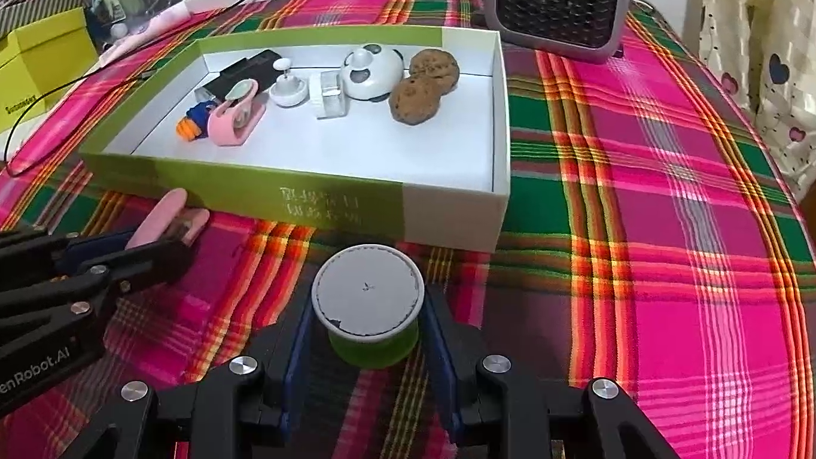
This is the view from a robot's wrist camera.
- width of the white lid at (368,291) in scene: 0.033 m
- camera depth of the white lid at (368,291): 0.106 m
